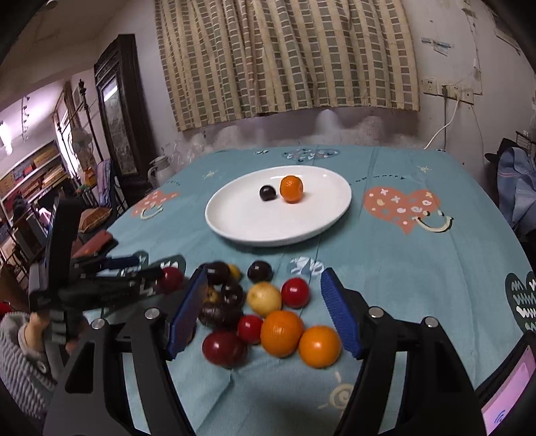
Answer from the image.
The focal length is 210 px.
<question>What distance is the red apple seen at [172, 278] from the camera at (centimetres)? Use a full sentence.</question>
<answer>In camera coordinates, the red apple seen at [172, 278] has a depth of 24.1 centimetres.</answer>
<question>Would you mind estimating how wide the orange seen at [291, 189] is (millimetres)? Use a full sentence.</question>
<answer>The orange seen at [291, 189] is roughly 41 millimetres across.</answer>
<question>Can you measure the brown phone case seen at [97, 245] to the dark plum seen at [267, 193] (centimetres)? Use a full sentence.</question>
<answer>The real-world distance between the brown phone case seen at [97, 245] and the dark plum seen at [267, 193] is approximately 40.2 centimetres.</answer>
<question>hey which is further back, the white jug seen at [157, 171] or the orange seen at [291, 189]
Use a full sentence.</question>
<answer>From the camera's viewpoint, the farther of the white jug seen at [157, 171] and the orange seen at [291, 189] is the white jug.</answer>
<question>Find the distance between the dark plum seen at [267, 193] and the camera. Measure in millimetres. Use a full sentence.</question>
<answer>From the lens, the dark plum seen at [267, 193] is about 391 millimetres away.</answer>
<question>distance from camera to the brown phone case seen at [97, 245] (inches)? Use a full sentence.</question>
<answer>The brown phone case seen at [97, 245] lies at roughly 13.8 inches from the camera.</answer>
